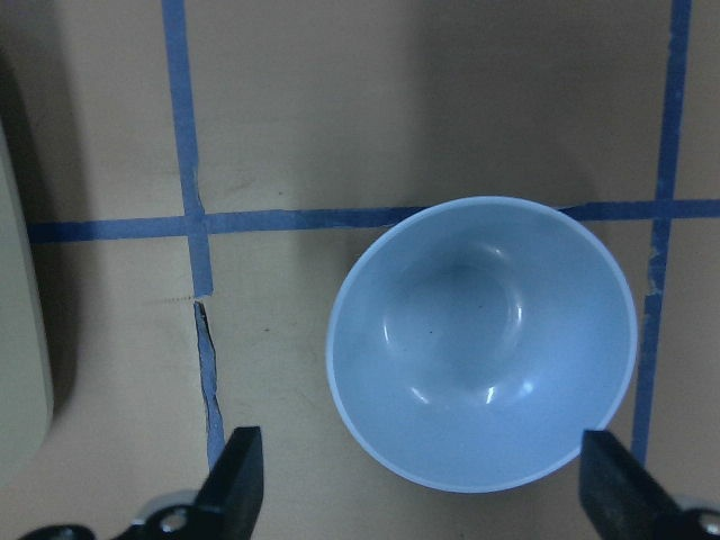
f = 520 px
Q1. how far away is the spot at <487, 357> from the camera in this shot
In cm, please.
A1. Around 27.7cm.

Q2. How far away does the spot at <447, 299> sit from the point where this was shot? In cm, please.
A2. Around 26.8cm.

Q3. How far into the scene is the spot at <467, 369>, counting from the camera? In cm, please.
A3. Around 27.7cm.

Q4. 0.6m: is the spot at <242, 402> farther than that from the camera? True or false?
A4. False.

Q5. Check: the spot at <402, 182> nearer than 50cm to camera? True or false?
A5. True.

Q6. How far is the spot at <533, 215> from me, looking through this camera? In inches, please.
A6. Around 8.6in.

